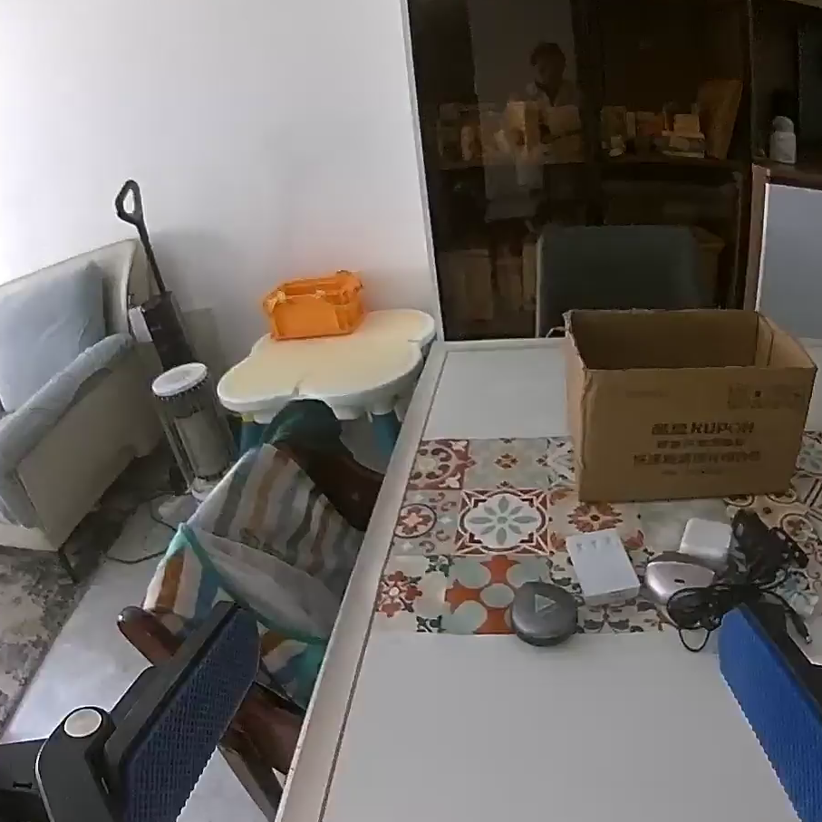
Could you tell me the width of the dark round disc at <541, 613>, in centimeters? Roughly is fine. 5
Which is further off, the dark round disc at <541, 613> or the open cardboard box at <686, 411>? open cardboard box
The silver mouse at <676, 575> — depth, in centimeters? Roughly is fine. 43
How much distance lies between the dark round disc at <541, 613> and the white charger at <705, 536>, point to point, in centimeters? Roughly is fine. 16
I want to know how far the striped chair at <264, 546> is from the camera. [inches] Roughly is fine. 21
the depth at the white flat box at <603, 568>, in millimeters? 462
